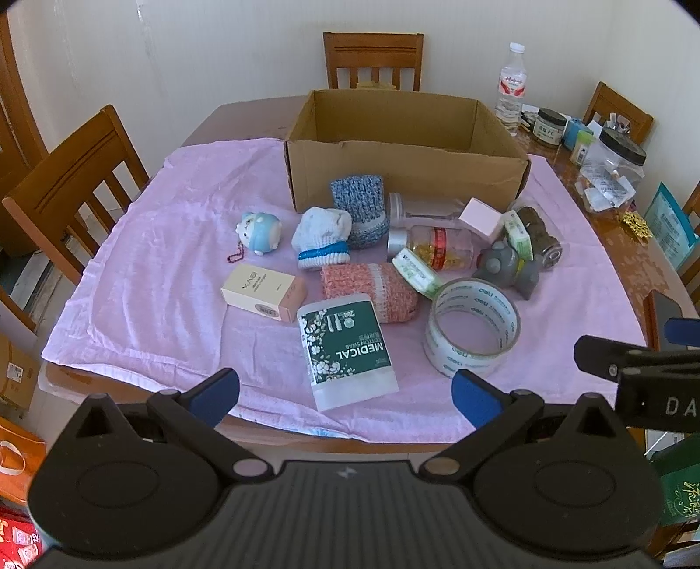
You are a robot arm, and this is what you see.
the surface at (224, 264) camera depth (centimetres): 36
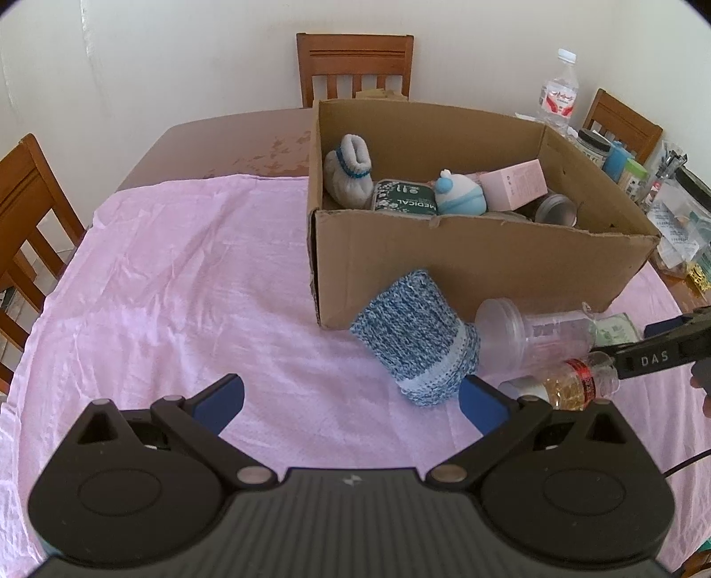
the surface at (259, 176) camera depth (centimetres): 38
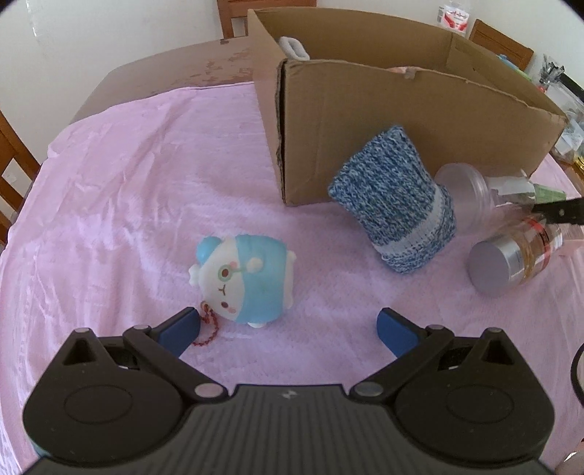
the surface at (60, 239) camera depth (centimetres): 17
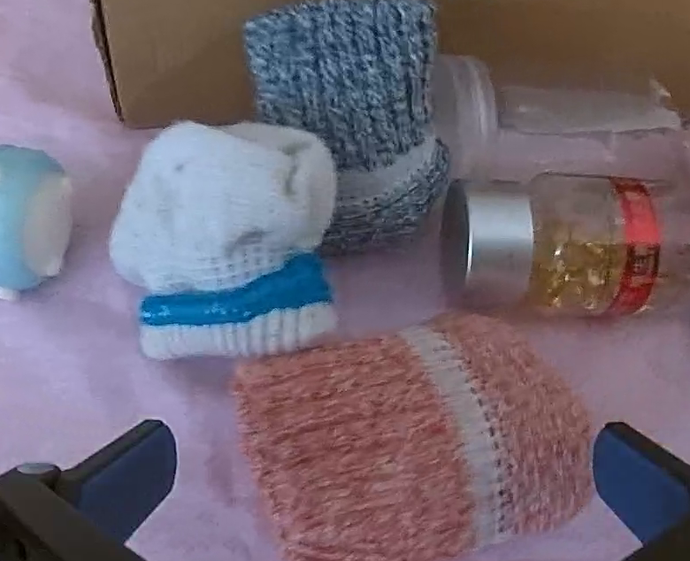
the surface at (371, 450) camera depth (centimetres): 15
